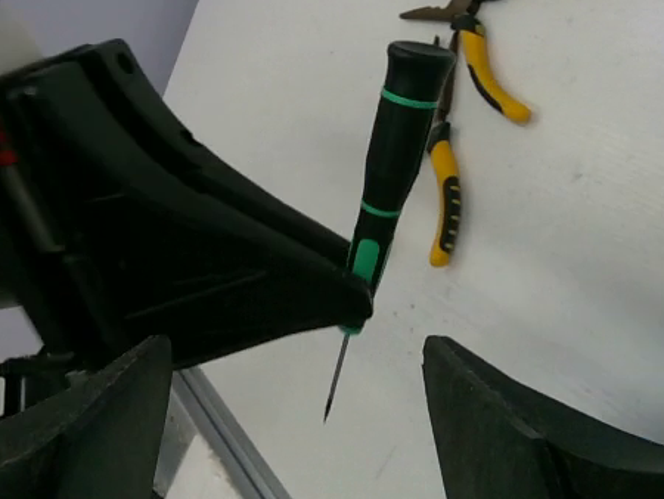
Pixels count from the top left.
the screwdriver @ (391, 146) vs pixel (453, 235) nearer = the screwdriver @ (391, 146)
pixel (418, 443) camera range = 375 mm
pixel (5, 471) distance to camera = 66 mm
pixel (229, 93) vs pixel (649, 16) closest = pixel (649, 16)
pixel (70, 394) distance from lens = 102 mm
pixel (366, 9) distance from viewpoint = 479 mm
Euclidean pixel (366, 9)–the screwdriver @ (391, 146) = 349 mm
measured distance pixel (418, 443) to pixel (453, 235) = 136 mm
